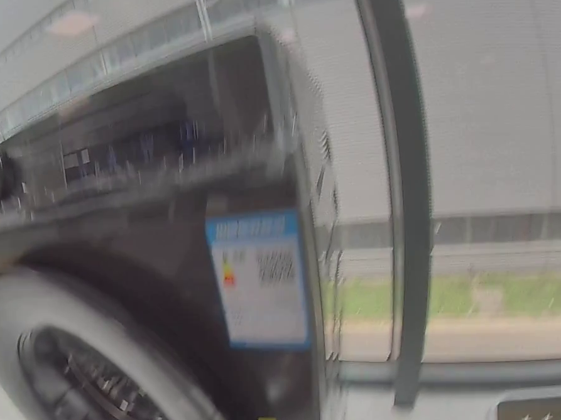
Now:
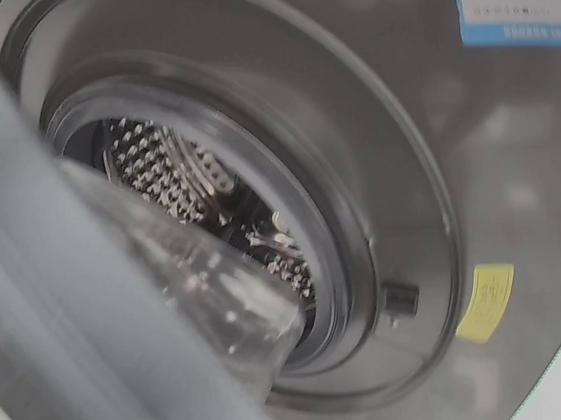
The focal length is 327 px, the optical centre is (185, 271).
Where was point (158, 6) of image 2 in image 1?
[118, 298]
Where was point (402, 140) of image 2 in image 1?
[213, 368]
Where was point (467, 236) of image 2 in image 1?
[246, 404]
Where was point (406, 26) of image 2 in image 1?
[211, 334]
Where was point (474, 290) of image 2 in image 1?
out of view
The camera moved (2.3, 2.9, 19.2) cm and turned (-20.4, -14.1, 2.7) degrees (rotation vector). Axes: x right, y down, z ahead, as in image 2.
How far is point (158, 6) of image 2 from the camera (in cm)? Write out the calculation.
In image 1: (118, 298)
Lens distortion: too large to triangulate
Estimated depth ≈ 11.6 cm
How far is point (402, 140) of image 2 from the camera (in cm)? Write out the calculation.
In image 1: (213, 368)
Lens distortion: too large to triangulate
Estimated depth ≈ 10.1 cm
